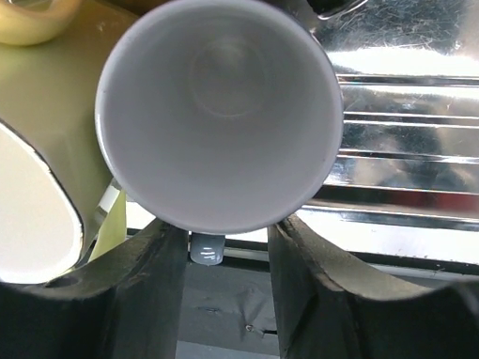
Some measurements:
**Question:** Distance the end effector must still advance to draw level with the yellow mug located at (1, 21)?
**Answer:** 0.6 cm

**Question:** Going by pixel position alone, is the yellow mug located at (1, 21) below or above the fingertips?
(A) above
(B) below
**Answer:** (A)

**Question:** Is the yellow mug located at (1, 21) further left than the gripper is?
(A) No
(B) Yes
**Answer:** (B)

